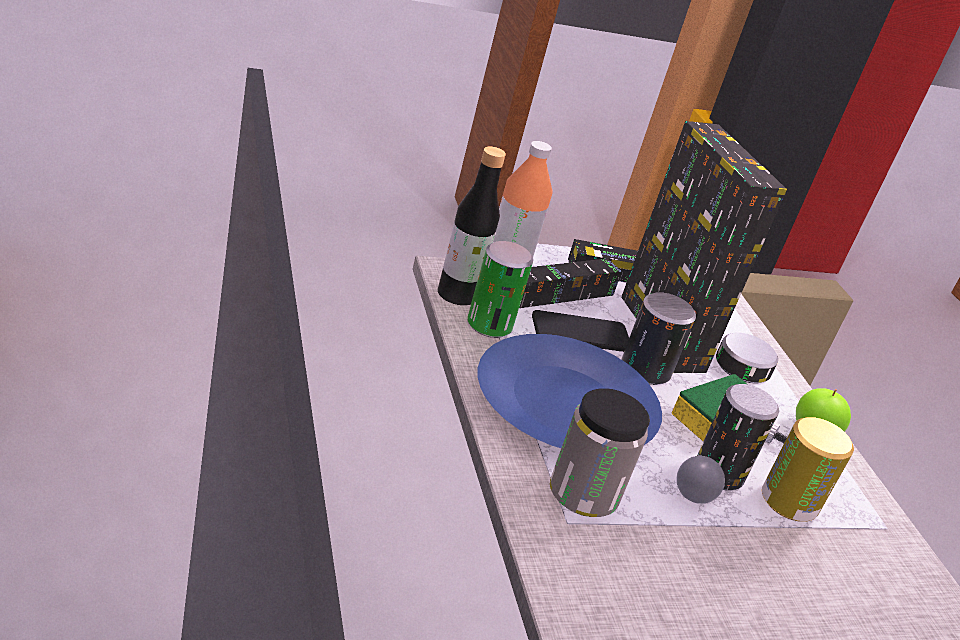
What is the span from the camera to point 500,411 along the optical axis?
1.283 metres

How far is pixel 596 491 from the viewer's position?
45.69 inches

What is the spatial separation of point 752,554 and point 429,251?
2400 millimetres

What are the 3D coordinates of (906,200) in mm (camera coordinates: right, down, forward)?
(2025, -567, 4956)

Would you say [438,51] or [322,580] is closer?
[322,580]

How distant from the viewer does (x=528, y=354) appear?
4.645 feet

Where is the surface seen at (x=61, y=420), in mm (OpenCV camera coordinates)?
(-980, 235, 2444)

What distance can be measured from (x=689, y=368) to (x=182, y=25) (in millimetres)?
3827

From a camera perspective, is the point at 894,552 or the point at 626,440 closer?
the point at 626,440

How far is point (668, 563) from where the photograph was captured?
1.160 m

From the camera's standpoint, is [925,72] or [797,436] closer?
[797,436]

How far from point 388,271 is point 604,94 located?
2296mm

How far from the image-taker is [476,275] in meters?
1.481

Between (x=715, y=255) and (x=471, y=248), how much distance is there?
1.087 ft

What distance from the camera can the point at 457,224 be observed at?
1448 millimetres

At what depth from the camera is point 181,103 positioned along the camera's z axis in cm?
399.9

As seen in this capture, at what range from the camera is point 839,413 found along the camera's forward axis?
4.552 feet

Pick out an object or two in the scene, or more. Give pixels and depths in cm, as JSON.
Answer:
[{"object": "box", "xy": [705, 235], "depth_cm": 141.4}]
